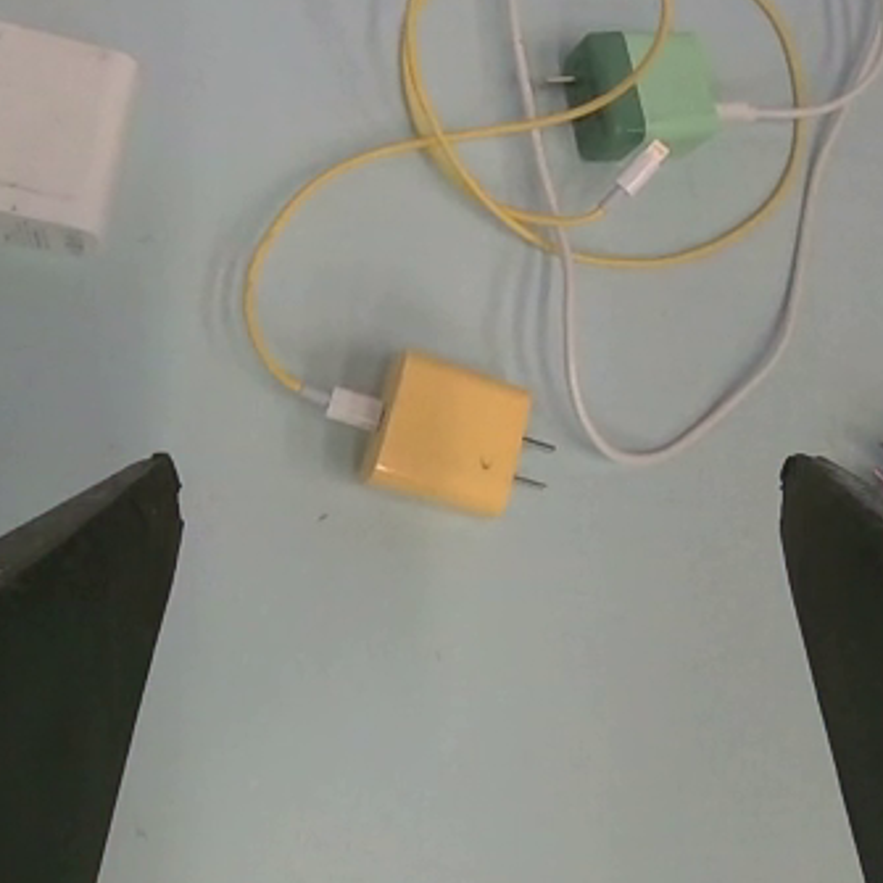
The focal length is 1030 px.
Input: Looking from the camera, where would a wedge on the yellow plug @ (446, 441) stop it from drifting sideways into the white charger, right or left?
Output: Left.
Input: When passing the white charger over to the yellow plug @ (446, 441), does the object travel rightward in the photo?
Output: Yes.
